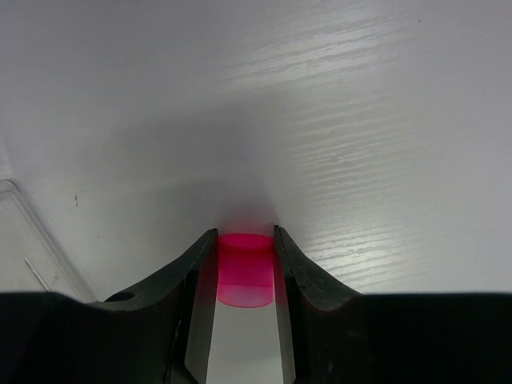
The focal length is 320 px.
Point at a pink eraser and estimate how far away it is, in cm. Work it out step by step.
Location: (246, 254)
Edges: (245, 234), (245, 307)
Size in pixels = 307 - 234 = 73 px
Real size ≈ 3.4 cm
Depth = focal length · real size / size in pixels = 320 · 3.4 / 73 = 14.9 cm
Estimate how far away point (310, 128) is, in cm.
13.8
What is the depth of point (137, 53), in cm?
13.0
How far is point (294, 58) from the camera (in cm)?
13.0
